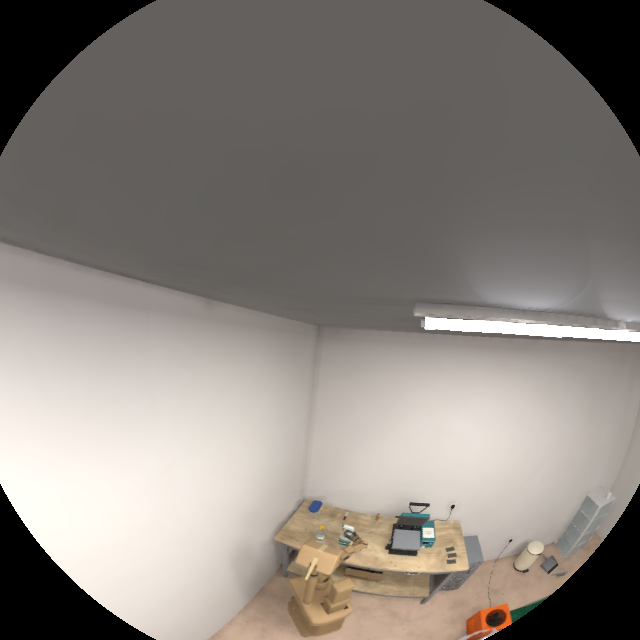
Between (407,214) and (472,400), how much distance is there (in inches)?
71.20

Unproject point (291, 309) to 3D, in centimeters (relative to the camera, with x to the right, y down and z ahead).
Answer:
(-11.8, -4.4, 89.3)

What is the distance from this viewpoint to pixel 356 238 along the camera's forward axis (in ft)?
0.723

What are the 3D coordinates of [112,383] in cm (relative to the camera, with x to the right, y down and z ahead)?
(-60.1, 18.4, 40.2)

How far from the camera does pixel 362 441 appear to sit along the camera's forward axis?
1629 millimetres

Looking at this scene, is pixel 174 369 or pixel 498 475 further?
pixel 498 475

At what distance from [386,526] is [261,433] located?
5.035ft

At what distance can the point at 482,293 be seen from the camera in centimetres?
33.7

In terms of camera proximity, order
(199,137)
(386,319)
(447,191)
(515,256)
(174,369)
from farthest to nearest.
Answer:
(386,319) → (174,369) → (515,256) → (447,191) → (199,137)

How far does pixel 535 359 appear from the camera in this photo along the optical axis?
1.160 metres

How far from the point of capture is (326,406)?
178.2cm

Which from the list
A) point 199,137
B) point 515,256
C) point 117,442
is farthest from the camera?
point 117,442

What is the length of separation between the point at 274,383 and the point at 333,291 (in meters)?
0.948

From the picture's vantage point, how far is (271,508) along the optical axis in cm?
118.6

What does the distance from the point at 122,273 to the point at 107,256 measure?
0.563ft

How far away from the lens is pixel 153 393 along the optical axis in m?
0.540

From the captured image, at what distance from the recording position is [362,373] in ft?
5.610

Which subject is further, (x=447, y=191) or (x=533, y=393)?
(x=533, y=393)

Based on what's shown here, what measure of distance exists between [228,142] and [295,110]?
4.8cm

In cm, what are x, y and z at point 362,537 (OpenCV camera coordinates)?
(35.9, 183.8, 114.3)

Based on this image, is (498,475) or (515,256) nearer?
(515,256)

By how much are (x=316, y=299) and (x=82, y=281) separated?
68.1cm

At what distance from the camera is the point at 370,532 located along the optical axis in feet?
3.936
